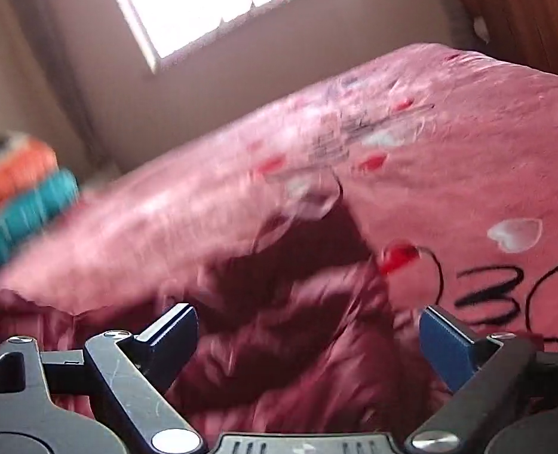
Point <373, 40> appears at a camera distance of 2.1 m.
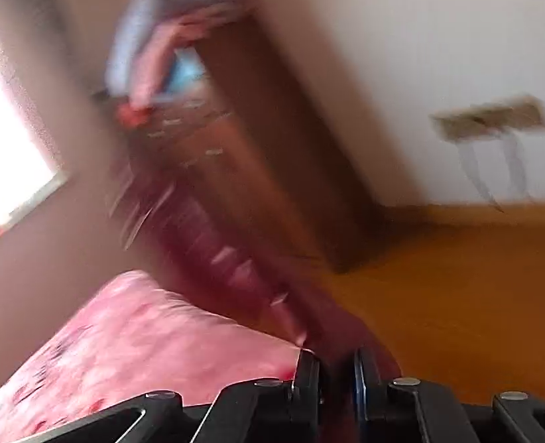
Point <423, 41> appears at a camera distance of 1.1 m.
